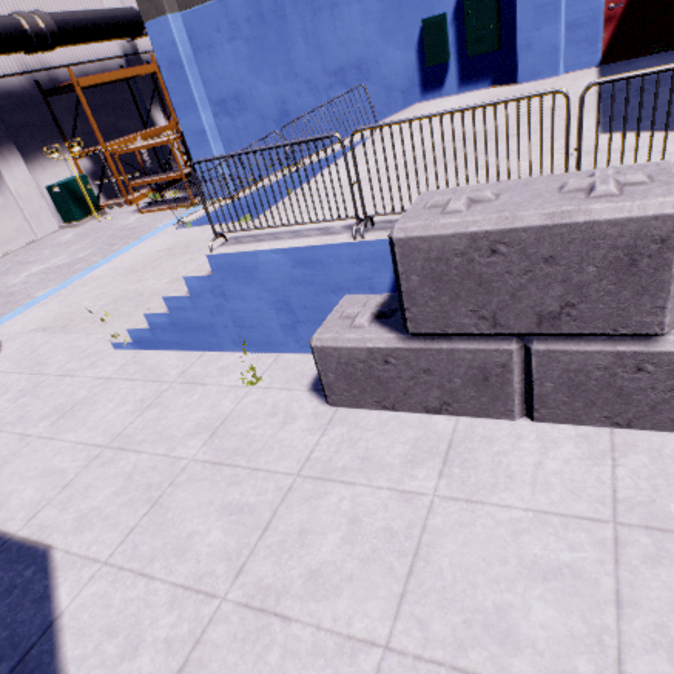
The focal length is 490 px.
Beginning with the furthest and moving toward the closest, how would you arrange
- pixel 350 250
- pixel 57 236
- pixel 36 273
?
pixel 57 236 → pixel 36 273 → pixel 350 250

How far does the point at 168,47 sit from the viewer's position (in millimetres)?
15087

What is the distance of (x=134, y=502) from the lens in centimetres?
454

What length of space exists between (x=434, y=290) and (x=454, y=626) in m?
2.43

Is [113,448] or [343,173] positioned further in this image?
[343,173]

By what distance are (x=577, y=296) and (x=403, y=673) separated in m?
2.77

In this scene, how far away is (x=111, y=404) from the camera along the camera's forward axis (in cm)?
627

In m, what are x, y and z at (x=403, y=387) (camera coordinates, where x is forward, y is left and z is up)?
(4.68, -0.63, -0.51)

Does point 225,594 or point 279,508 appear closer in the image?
point 225,594

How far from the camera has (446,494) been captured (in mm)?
3822

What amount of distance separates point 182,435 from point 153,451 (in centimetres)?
34

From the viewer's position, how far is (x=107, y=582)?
12.4ft

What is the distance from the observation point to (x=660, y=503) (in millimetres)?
3353

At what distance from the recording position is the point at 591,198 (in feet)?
11.5

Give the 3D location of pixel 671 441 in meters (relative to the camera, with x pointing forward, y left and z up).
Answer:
(3.81, -2.59, -0.83)

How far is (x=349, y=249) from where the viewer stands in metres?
5.29

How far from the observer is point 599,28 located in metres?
11.4

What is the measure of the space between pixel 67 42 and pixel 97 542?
20.4 meters

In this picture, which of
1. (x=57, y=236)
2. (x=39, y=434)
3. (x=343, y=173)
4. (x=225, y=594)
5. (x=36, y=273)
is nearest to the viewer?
(x=225, y=594)

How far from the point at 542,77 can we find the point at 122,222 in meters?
13.6

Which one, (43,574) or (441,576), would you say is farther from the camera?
(43,574)

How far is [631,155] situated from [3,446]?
8046mm

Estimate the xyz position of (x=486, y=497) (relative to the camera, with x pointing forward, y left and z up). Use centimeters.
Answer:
(371, -115, -125)
